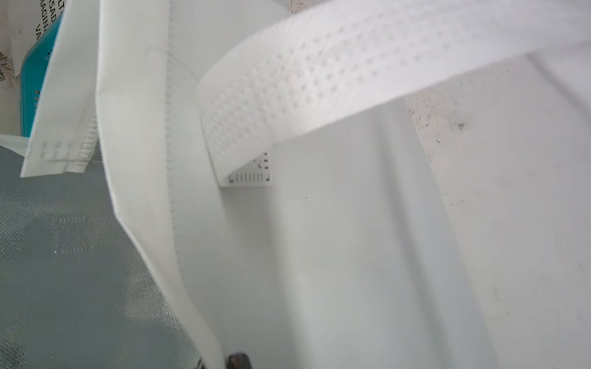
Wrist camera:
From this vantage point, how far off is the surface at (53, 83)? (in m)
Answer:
0.094 m.
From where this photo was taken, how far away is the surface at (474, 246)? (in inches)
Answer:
11.8 in.
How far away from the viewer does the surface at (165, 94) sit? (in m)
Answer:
0.089 m.
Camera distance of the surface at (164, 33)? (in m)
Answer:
0.091 m.
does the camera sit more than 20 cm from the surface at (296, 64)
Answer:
No.
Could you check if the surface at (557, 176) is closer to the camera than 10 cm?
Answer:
No.
